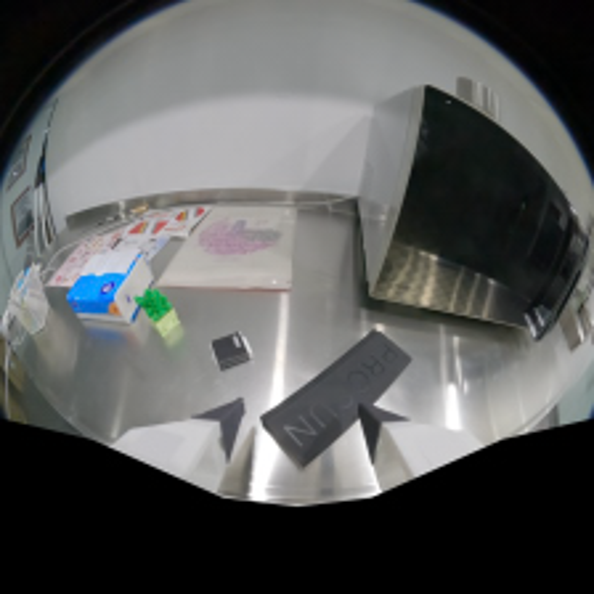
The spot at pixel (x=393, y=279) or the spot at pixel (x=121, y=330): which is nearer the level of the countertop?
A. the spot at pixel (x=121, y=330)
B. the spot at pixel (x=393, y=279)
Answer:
A.
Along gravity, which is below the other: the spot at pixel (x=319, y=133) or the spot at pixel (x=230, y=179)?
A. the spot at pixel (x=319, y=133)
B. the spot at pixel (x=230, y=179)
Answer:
B.
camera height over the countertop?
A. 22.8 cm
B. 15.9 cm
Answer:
A.
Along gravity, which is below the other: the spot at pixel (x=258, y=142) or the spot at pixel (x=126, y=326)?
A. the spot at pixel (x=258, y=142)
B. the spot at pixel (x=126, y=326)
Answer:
B.
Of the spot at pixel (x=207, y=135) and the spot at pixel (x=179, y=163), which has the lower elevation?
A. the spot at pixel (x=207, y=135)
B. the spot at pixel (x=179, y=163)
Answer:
B.
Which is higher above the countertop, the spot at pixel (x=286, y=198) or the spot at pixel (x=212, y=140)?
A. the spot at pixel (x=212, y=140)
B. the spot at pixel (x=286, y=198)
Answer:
A.
